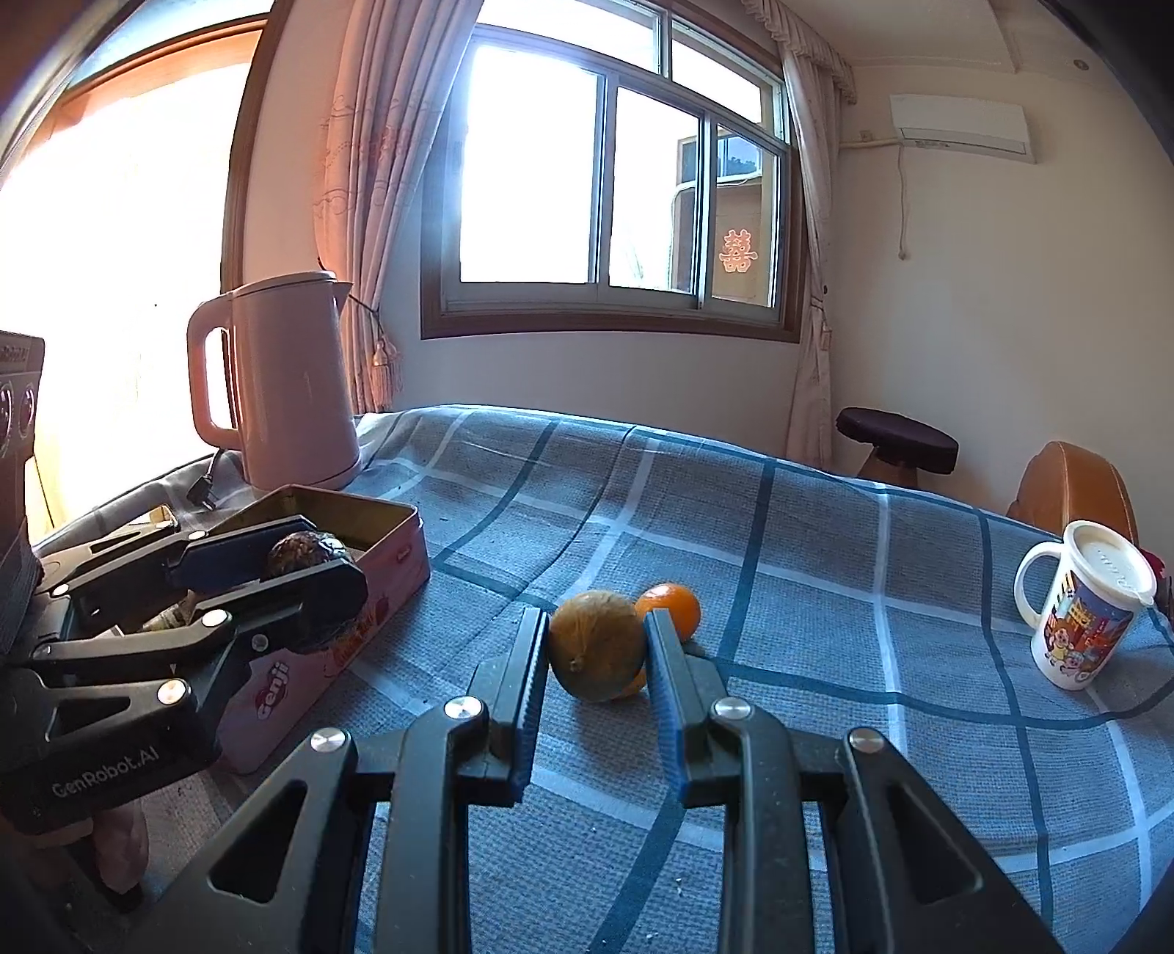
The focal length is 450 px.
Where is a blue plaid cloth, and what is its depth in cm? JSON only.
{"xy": [853, 601], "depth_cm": 28.0}
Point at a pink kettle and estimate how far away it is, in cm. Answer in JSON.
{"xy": [287, 379], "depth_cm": 36.0}
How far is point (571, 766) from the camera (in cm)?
17.3
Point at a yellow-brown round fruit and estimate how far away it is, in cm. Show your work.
Position in the image: (596, 647)
Opposite edges: (576, 596), (616, 695)
Span in pixels = √((616 - 576)² + (695 - 596)²) = 107 px
Actual span ≈ 2.7 cm
Depth = focal length × actual span / span in pixels = 450 × 2.7 / 107 = 11.4 cm
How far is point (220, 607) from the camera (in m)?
0.084
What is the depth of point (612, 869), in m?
0.127
